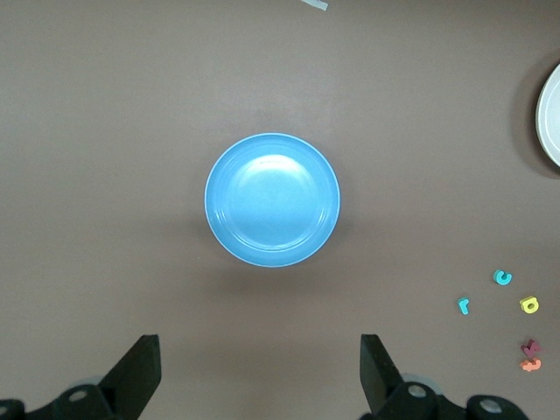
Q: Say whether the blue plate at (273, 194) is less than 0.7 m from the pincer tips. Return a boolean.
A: true
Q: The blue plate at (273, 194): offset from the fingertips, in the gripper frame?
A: left: 0.004 m, up: 0.060 m and forward: 0.354 m
